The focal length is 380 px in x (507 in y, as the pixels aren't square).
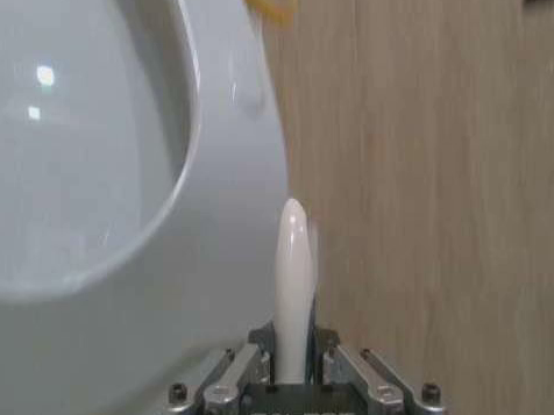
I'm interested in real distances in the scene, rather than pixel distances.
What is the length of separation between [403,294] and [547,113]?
27.1 cm

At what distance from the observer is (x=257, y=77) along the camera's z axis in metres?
0.32

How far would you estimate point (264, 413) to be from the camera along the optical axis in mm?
123

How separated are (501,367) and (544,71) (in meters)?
0.29

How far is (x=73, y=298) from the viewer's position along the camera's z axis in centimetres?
20.8

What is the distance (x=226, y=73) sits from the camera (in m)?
0.30

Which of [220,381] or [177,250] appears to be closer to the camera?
[220,381]

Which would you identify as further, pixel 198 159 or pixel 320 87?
pixel 320 87

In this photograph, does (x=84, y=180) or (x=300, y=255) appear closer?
(x=300, y=255)

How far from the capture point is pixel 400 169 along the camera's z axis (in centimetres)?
62.2

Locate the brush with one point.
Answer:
[295,287]

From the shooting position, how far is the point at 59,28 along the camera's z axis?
0.32m

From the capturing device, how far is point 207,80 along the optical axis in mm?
290

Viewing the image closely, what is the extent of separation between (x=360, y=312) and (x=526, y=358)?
0.849 feet

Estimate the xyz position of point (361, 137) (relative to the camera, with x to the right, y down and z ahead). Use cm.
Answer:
(15.3, -9.6, 69.2)

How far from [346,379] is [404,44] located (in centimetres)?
58.1

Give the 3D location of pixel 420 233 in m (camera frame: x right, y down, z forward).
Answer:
(0.223, 0.030, 0.585)

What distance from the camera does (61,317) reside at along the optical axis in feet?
0.67
